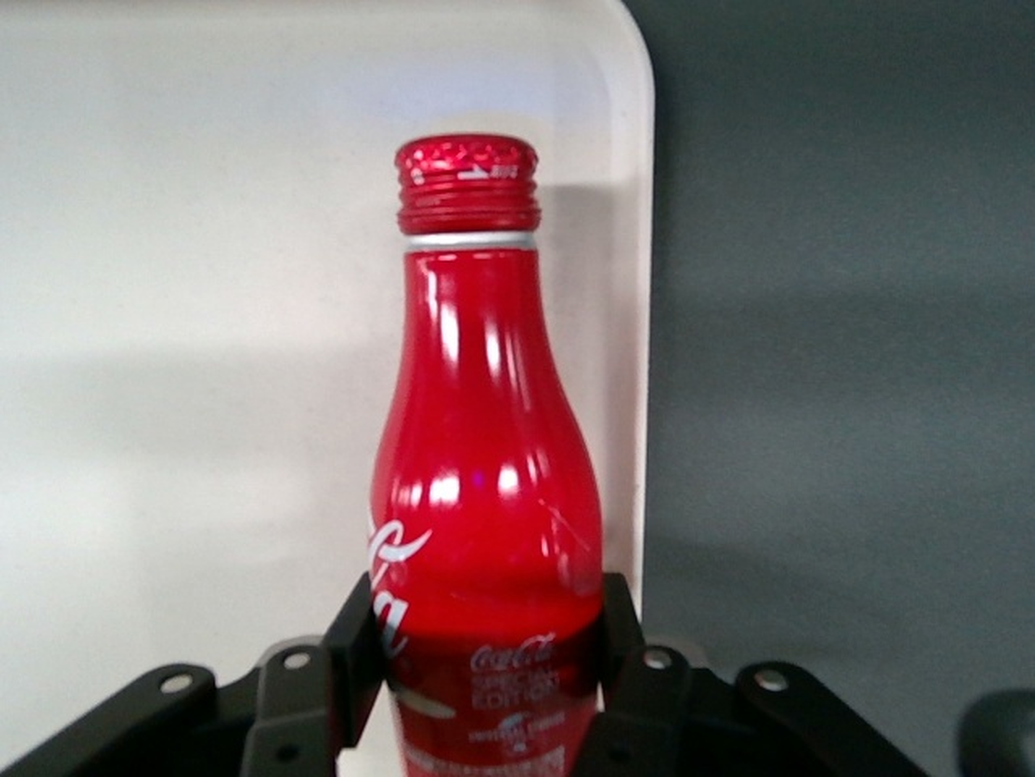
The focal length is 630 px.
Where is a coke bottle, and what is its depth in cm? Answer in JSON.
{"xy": [482, 492], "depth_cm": 11.9}
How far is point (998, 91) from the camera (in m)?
0.161
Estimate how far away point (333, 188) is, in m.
0.170
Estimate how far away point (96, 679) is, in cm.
19.4
